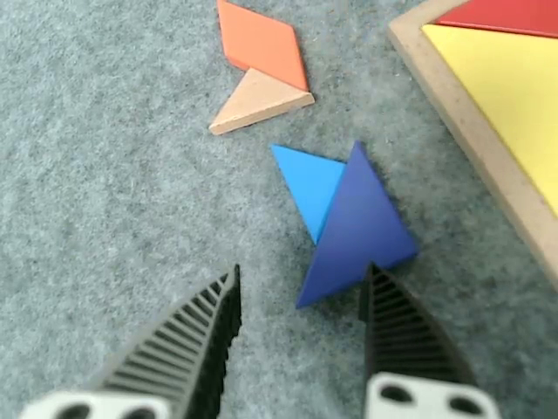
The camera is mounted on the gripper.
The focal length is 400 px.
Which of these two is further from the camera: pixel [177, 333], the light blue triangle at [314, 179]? The light blue triangle at [314, 179]
